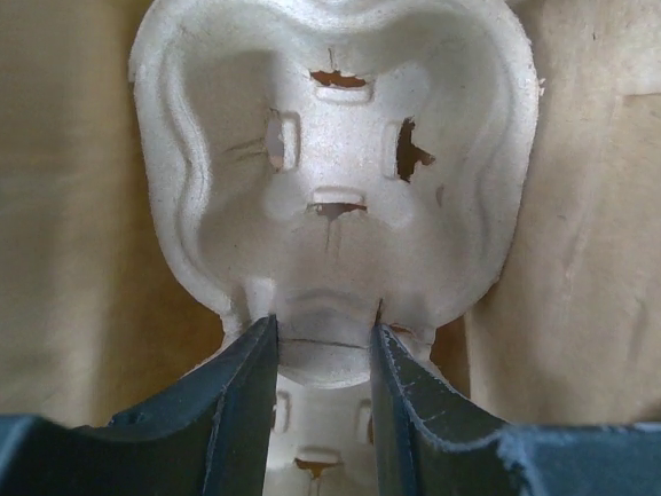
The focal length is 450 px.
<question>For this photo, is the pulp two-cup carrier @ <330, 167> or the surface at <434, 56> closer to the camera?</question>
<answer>The surface at <434, 56></answer>
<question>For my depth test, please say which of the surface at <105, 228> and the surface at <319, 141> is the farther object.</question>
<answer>The surface at <319, 141></answer>
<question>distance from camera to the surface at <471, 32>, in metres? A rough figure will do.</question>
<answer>0.11 m</answer>
